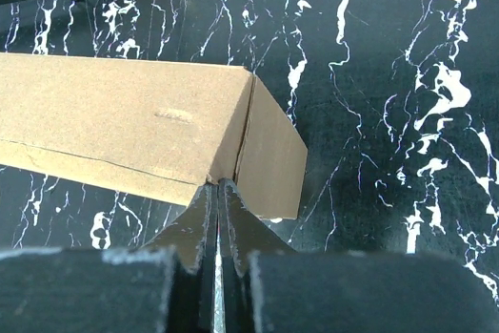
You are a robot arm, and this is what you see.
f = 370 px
<question>So is the box at (147, 129) left of the fingers, or right of them? Use a full sentence.</question>
<answer>The lateral correction needed for the box at (147, 129) is to the left.</answer>
